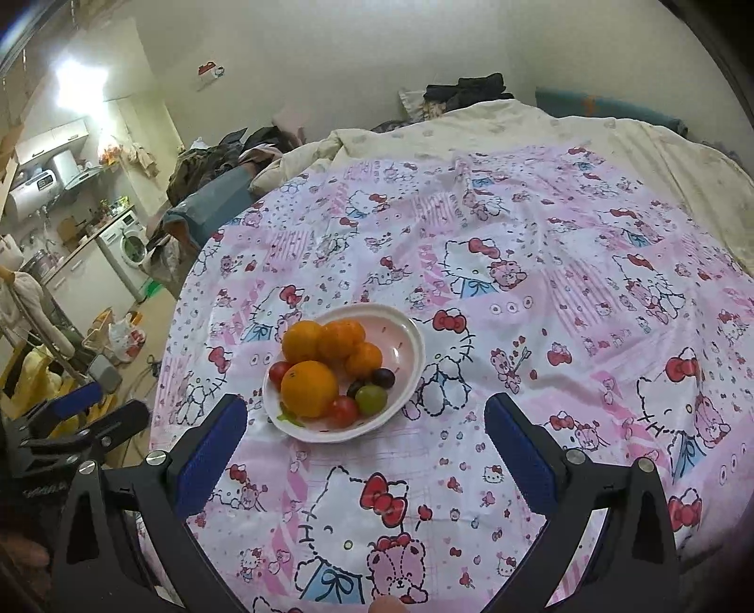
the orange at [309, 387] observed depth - 28 cm
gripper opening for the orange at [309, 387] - 6 cm
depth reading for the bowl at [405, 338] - 33 cm
